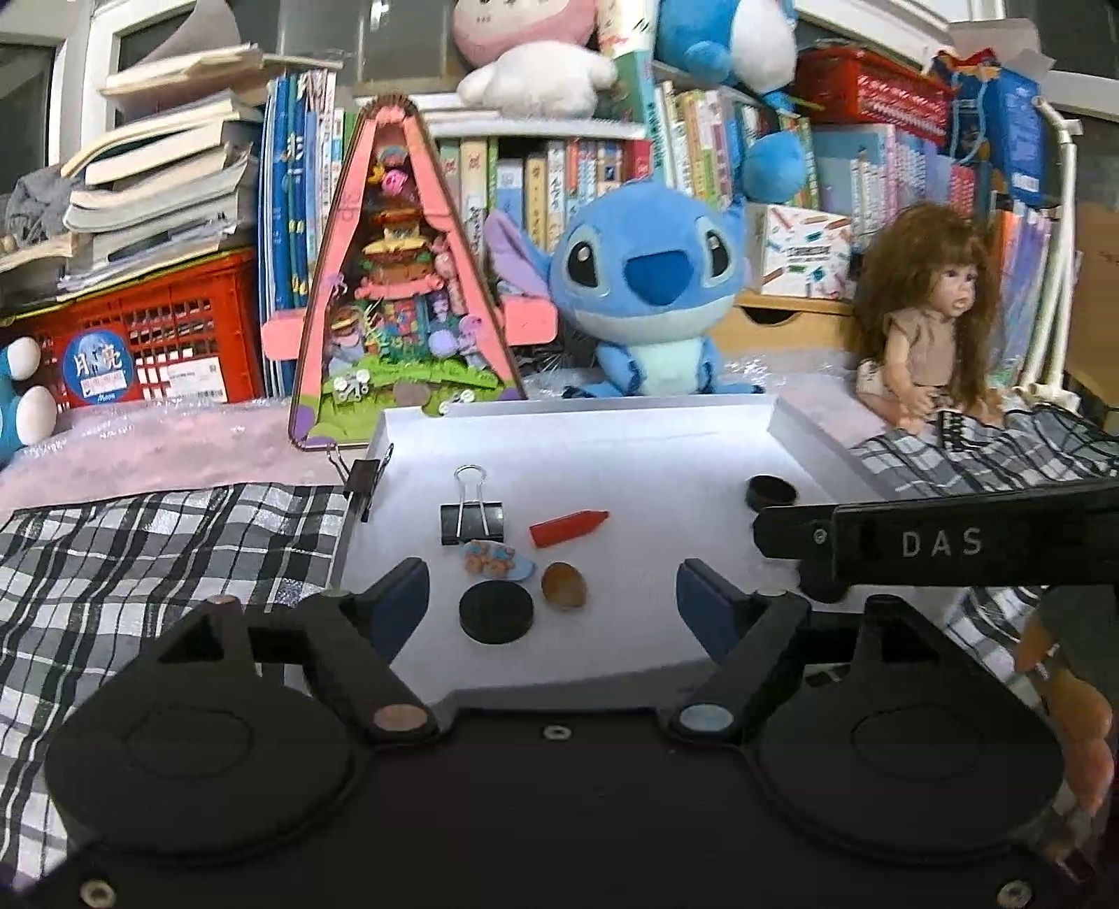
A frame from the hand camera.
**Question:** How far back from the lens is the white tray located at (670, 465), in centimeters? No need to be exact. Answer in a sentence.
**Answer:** The white tray located at (670, 465) sits 34 centimeters from the camera.

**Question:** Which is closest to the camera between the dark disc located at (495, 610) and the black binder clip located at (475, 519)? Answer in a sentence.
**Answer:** Depth-wise, of the dark disc located at (495, 610) and the black binder clip located at (475, 519), the nearer is the dark disc.

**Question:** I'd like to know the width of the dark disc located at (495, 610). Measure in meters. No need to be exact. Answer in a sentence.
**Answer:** The real-world width of the dark disc located at (495, 610) is close to 0.03 meters.

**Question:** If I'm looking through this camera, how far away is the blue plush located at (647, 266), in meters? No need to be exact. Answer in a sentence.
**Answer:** From the viewpoint of this photo, the blue plush located at (647, 266) is 0.33 meters away.

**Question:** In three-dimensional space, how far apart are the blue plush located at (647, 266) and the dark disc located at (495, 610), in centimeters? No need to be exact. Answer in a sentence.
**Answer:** Measured in 3D, the distance from the blue plush located at (647, 266) to the dark disc located at (495, 610) is 24 centimeters.

